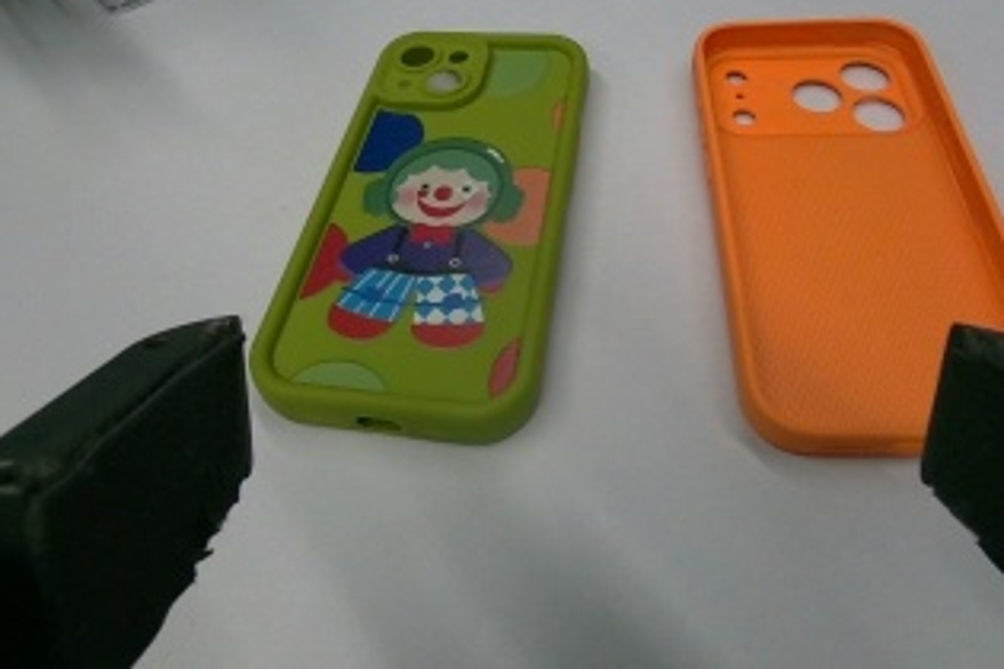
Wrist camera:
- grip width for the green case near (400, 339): 0.08 meters
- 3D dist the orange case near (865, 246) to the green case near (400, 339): 0.13 meters
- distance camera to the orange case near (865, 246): 0.19 meters
